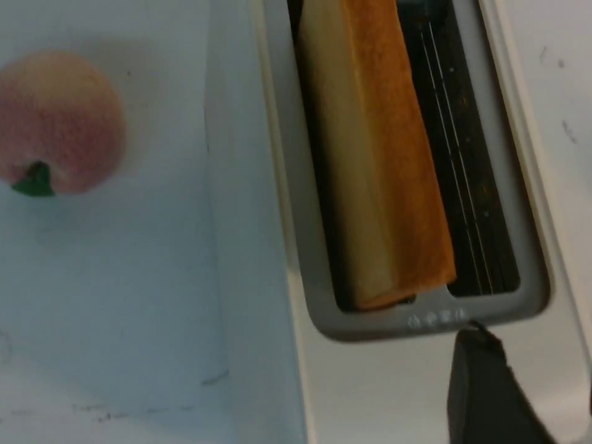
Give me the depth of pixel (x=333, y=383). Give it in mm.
Approx. 179 mm.
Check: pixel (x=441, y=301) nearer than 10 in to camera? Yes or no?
Yes.
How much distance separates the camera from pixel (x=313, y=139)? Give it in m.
Approx. 0.213 m.
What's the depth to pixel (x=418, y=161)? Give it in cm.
Approx. 16.1 cm.
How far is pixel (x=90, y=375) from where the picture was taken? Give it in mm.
Approx. 323 mm.
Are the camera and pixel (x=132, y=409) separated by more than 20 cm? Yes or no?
Yes.
